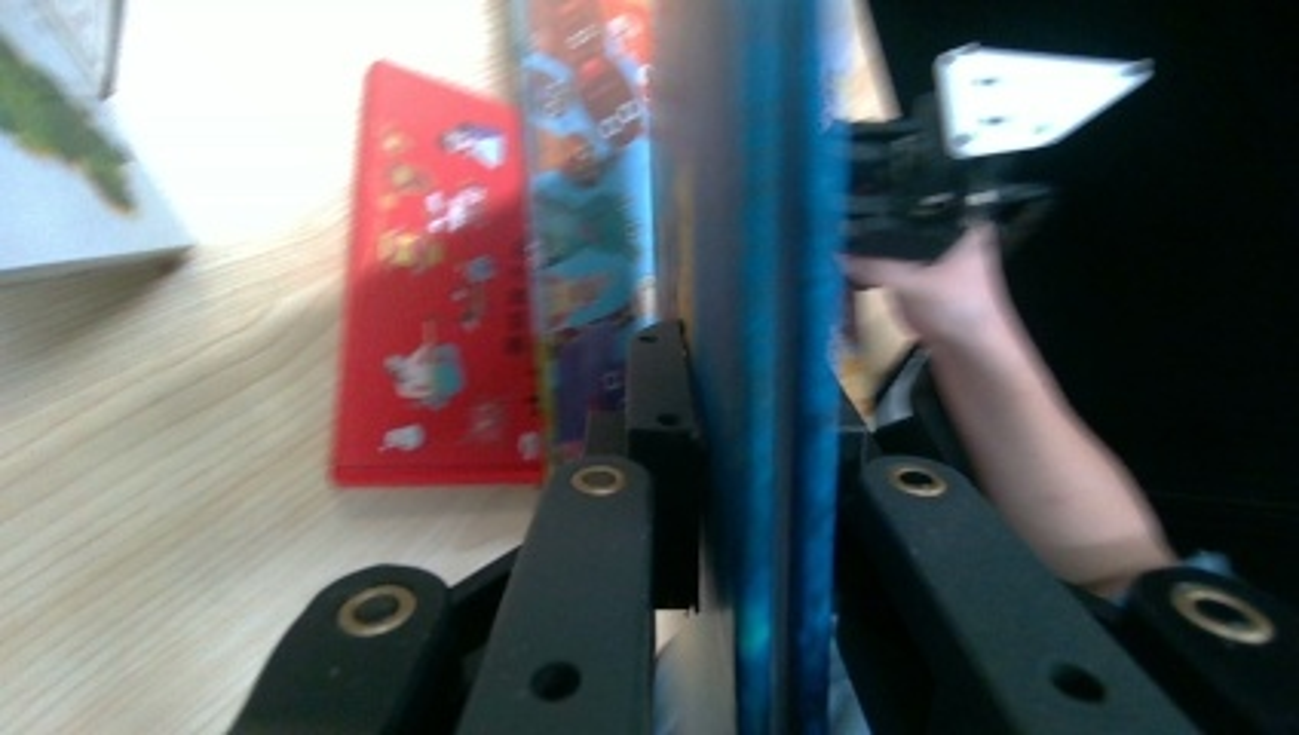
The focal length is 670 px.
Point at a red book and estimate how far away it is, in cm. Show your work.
Pixel: (439, 411)
Opposite edges: (439, 84), (439, 482)
Apparent size = 482 − 84 = 398 px
Actual size ≈ 17.4 cm
Distance = focal length × actual size / apparent size = 670 × 17.4 / 398 = 29.3 cm
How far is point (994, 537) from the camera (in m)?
0.064
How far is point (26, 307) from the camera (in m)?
0.210
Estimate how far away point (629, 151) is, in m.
0.346
